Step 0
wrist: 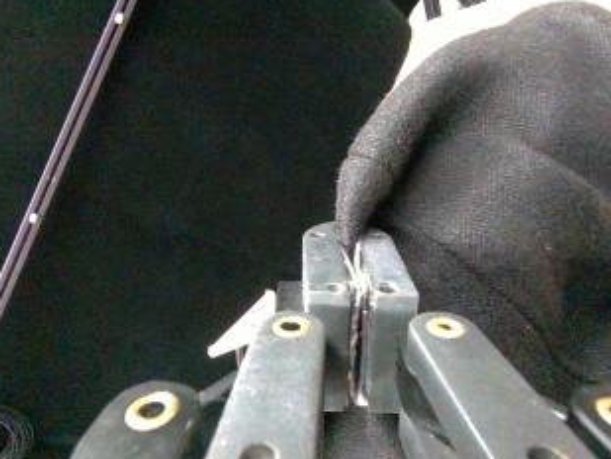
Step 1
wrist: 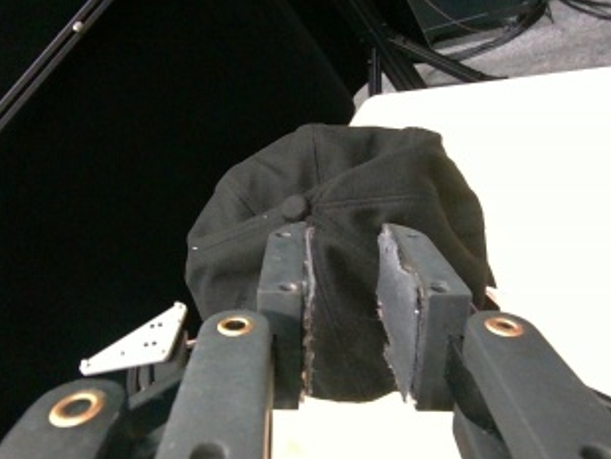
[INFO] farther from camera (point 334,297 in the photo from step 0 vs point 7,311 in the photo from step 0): point 7,311 in the photo from step 0
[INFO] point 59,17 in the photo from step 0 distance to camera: 98.0 cm
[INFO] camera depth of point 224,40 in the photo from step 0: 117.2 cm
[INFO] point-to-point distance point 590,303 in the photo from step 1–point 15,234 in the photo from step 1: 118.4 cm
